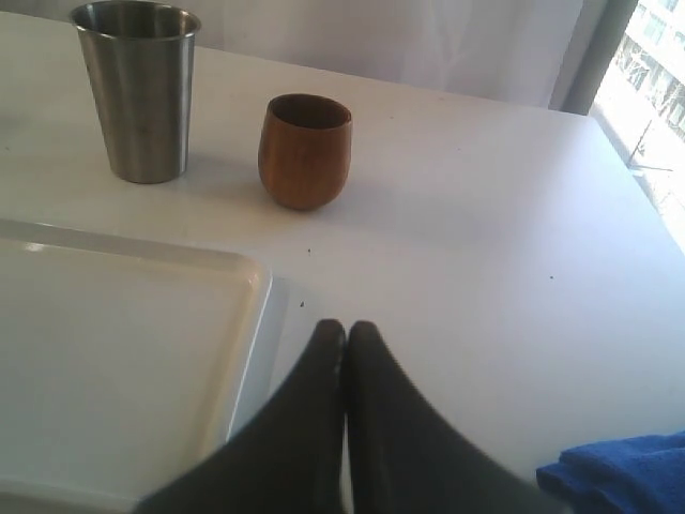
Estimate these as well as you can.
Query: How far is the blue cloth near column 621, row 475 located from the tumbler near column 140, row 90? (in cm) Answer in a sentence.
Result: Measured point to point, the blue cloth near column 621, row 475 and the tumbler near column 140, row 90 are 37.1 cm apart.
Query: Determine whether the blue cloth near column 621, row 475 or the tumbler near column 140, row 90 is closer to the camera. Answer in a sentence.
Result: Of the blue cloth near column 621, row 475 and the tumbler near column 140, row 90, the one in front from the camera's view is the blue cloth.
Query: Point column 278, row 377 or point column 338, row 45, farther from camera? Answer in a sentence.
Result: Of the two, point column 278, row 377 and point column 338, row 45, the farther is point column 338, row 45.
